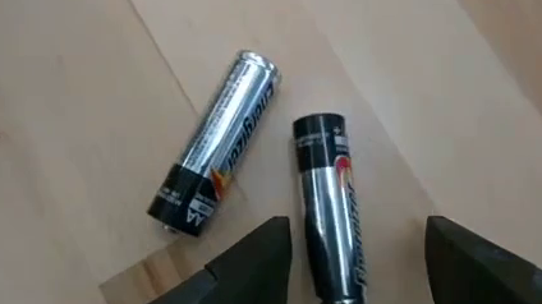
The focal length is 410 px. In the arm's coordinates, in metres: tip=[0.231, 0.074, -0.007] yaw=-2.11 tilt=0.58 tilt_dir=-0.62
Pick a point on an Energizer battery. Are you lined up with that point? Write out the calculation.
Energizer battery: at (192, 189)
Where the gripper would land: (357, 234)
Gap right in the image: about -0.041 m
Gap up in the image: about 0.009 m
Image right, in the arm's axes = (cos(yaw), sin(yaw)) = (cos(-2.11), sin(-2.11)) = (-0.513, -0.858)
Image up, in the arm's axes = (-sin(yaw), cos(yaw)) = (0.858, -0.513)
Move = gap right * image right + gap up * image up = -0.041 * (-0.513, -0.858) + 0.009 * (0.858, -0.513) = (0.029, 0.031) m
Target = tip + move = (0.231, 0.074) + (0.029, 0.031) = (0.260, 0.105) m
Length of the move = sqrt(0.029^2 + 0.031^2) = 0.042 m
Lined up (within 0.02 m)? 0.042 >= 0.02, so no
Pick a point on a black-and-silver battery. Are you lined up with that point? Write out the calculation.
Black-and-silver battery: at (320, 136)
Where the gripper would land: (357, 234)
Gap right in the image: about -0.010 m
Gap up in the image: about 0.024 m
Image right, in the arm's axes = (cos(yaw), sin(yaw)) = (cos(-2.11), sin(-2.11)) = (-0.513, -0.858)
Image up, in the arm's axes = (-sin(yaw), cos(yaw)) = (0.858, -0.513)
Move = gap right * image right + gap up * image up = -0.010 * (-0.513, -0.858) + 0.024 * (0.858, -0.513) = (0.026, -0.004) m
Target = tip + move = (0.231, 0.074) + (0.026, -0.004) = (0.257, 0.070) m
Length of the move = sqrt(0.026^2 + (-0.004)^2) = 0.026 m
Lined up (within 0.02 m)? 0.026 >= 0.02, so no
